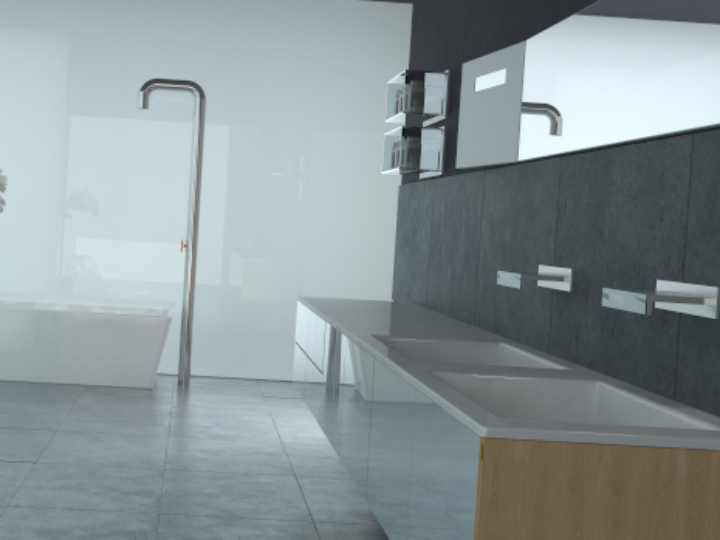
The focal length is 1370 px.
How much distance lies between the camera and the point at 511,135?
20.3 feet

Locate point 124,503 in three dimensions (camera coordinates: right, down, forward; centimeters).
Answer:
(-125, 124, 721)

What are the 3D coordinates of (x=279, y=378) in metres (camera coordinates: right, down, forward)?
(-0.80, 1.07, 13.47)

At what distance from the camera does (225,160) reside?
13337 mm

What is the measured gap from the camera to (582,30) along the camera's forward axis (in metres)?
5.19

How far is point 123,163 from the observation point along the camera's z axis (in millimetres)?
13213

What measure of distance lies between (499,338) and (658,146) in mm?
1966

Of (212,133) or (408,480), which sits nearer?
(408,480)

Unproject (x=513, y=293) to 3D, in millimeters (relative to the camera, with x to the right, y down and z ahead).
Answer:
(668, 102, 6104)

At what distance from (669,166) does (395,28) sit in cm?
951

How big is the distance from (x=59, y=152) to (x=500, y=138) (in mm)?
7693

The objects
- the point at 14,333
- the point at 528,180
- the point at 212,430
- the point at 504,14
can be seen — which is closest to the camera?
the point at 528,180

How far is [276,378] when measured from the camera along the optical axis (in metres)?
13.5

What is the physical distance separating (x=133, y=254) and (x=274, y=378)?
184 cm

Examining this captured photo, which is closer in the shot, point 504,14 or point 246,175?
point 504,14

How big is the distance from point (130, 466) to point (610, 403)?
15.0ft

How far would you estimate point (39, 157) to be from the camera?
1312 cm

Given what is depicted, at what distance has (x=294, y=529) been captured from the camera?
690 cm

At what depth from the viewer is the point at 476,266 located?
6914mm

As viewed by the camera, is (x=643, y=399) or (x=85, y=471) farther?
(x=85, y=471)

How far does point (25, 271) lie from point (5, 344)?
4.35 ft

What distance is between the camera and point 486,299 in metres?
6.62

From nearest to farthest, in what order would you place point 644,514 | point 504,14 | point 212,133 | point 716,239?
point 644,514
point 716,239
point 504,14
point 212,133
